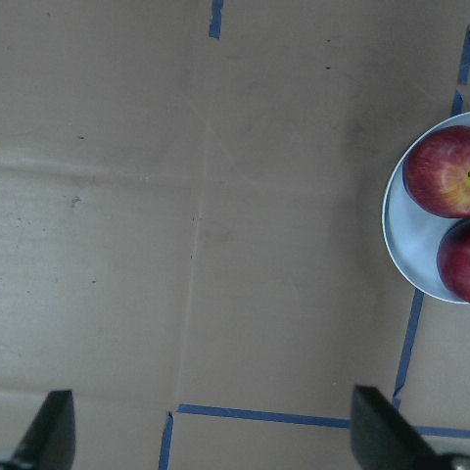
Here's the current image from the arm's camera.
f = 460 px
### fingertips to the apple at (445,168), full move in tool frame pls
right by 0.208 m, up by 0.088 m, forward by 0.225 m

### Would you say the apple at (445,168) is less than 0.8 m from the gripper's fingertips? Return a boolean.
true

